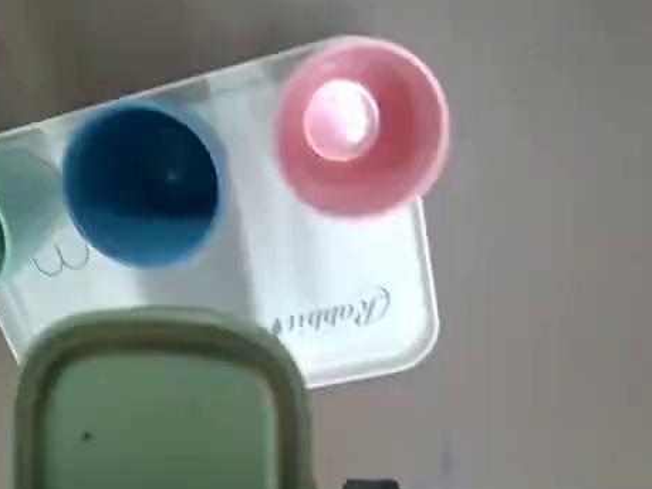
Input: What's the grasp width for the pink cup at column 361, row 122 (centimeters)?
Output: ~7.6cm
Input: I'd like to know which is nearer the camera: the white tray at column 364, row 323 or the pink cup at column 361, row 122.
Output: The pink cup
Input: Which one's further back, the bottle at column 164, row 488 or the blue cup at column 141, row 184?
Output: The blue cup
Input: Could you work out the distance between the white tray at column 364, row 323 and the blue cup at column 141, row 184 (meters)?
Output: ~0.178m
